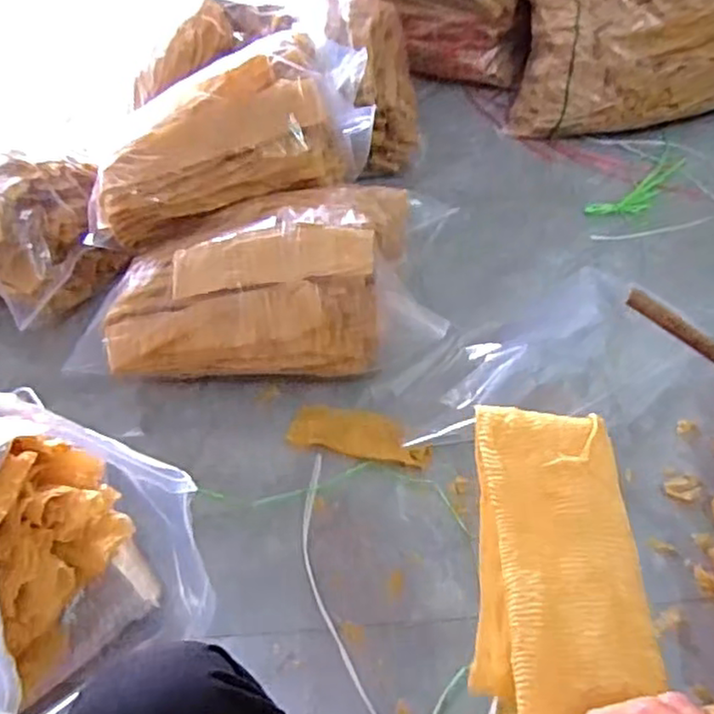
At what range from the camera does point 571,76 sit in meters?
1.283

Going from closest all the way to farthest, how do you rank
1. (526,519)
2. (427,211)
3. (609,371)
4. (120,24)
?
1. (526,519)
2. (609,371)
3. (427,211)
4. (120,24)

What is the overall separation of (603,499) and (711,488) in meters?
0.612

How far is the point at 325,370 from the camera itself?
35.94 inches

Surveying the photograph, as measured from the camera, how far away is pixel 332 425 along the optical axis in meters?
0.923

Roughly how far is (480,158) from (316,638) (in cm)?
99.4

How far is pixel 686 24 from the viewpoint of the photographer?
3.974 ft

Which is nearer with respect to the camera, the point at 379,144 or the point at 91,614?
the point at 91,614

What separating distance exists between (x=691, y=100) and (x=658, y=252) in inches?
13.81

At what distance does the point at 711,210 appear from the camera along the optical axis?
3.919ft

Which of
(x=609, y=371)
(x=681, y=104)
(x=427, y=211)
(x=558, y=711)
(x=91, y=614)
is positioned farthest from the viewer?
(x=681, y=104)

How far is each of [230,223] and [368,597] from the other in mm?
543

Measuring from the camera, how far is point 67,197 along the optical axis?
1.049 metres

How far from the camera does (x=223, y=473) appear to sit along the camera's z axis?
932 mm

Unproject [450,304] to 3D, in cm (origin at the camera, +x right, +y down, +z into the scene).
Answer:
(15.5, -8.6, 110.2)

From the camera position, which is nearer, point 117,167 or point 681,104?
point 117,167

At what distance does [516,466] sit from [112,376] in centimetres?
72.3

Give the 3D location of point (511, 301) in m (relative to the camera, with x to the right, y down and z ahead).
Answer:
(0.255, -0.092, 1.108)

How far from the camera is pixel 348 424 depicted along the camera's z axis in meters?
0.929

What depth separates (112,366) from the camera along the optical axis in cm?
92.8

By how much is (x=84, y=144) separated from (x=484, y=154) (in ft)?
2.498

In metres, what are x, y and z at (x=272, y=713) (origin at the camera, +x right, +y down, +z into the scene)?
(-0.047, 0.199, 0.375)

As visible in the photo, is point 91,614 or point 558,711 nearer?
point 558,711
